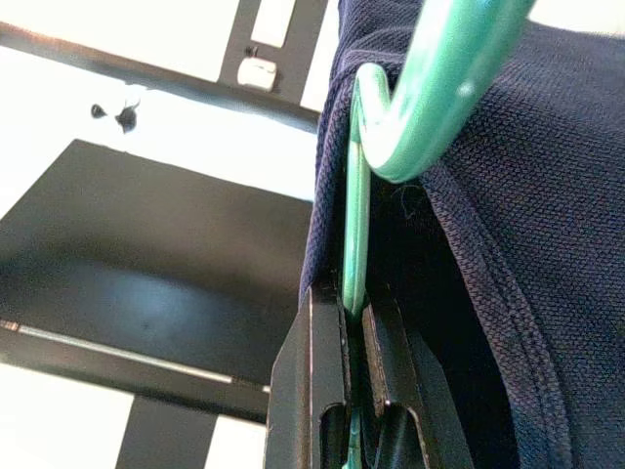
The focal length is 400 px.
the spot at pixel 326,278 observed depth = 8.9 centimetres
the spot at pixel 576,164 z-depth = 9.1 centimetres
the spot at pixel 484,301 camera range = 8.2 centimetres
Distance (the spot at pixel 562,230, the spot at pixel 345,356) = 5.7 centimetres
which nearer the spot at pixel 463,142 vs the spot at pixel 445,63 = The spot at pixel 445,63
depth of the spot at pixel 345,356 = 7.2 centimetres
